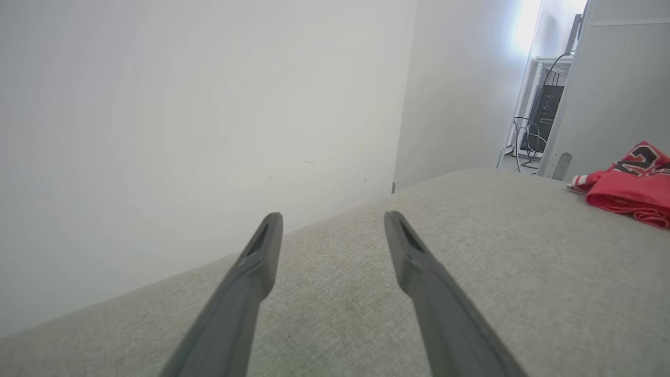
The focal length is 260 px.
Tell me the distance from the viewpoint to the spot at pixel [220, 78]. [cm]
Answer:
30.8
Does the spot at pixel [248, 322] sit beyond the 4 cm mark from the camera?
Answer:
Yes
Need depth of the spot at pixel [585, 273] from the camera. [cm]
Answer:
19.5
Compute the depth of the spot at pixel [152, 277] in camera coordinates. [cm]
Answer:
31.4
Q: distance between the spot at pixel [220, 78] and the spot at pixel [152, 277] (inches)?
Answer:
10.3
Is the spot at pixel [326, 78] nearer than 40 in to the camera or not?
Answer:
Yes
